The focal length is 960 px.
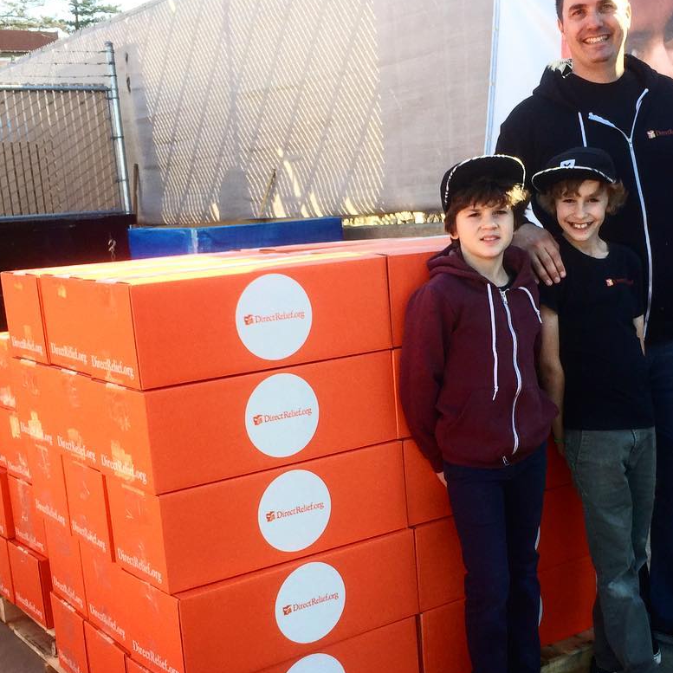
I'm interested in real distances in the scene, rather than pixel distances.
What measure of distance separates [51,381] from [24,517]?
45.0 inches

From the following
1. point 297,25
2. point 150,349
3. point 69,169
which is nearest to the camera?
point 150,349

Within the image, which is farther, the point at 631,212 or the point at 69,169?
the point at 69,169

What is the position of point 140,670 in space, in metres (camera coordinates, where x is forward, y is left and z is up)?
(2.77, 0.57, -0.97)

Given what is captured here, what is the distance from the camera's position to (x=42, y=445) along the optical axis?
129 inches

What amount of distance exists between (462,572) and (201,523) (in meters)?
0.95

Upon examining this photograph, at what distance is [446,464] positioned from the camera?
111 inches

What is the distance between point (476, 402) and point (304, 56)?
9.38 meters

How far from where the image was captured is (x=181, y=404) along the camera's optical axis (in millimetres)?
2527

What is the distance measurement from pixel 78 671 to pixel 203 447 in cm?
124

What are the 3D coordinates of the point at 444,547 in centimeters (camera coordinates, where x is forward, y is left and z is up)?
(300, -34, -67)

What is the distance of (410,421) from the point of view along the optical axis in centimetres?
282

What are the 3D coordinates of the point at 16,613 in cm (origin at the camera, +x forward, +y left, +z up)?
(420, 139, -121)

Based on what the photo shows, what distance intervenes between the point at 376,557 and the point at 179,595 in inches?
24.5

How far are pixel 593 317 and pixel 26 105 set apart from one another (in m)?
11.6

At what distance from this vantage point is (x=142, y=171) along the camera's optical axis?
51.1 feet

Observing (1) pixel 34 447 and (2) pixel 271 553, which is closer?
(2) pixel 271 553

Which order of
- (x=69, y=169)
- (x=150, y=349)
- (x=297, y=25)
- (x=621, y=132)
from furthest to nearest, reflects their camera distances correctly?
1. (x=69, y=169)
2. (x=297, y=25)
3. (x=621, y=132)
4. (x=150, y=349)

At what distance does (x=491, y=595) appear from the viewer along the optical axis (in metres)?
2.78

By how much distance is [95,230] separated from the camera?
1098 centimetres

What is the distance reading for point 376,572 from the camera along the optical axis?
113 inches

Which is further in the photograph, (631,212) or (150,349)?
(631,212)

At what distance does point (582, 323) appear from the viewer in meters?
2.87
